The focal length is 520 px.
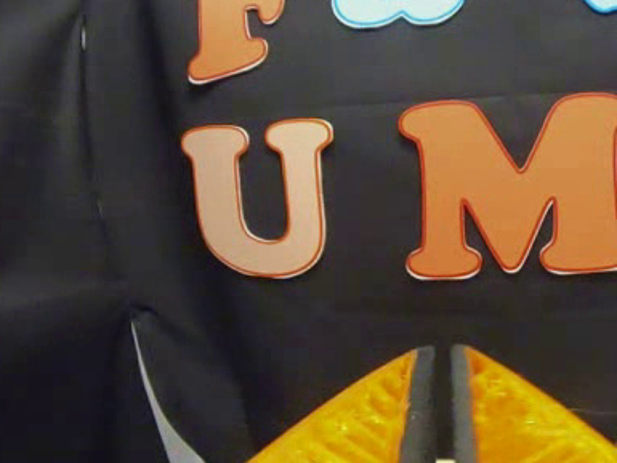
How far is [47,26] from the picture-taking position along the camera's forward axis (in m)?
0.955

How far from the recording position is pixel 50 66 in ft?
3.183

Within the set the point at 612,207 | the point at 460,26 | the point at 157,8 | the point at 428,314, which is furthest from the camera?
the point at 157,8

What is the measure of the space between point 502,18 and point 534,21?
0.176ft

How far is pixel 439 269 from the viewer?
80.0cm

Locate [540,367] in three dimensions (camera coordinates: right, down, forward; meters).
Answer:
(0.357, 0.267, 0.748)

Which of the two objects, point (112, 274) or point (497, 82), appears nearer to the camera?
point (497, 82)

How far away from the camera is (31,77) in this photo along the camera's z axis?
0.912m

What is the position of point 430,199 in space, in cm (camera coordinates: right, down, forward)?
(19.1, -5.6, 79.1)

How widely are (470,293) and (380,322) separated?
0.570 feet

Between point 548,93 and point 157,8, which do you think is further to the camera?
point 157,8

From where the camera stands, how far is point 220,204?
1004 mm

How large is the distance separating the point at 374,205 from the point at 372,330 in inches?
9.98

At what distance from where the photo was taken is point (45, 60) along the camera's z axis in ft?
3.131

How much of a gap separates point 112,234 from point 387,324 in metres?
0.638

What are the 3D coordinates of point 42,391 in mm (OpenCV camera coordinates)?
(-527, 368, 853)

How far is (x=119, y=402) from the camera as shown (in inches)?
42.35

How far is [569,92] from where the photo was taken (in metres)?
0.661

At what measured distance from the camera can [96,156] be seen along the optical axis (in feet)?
3.566

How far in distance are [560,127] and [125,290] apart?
0.967 metres

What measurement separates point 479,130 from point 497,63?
12.7 cm

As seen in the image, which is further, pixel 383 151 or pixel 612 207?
pixel 383 151

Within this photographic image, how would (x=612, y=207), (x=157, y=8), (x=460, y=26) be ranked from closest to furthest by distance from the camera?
(x=612, y=207), (x=460, y=26), (x=157, y=8)
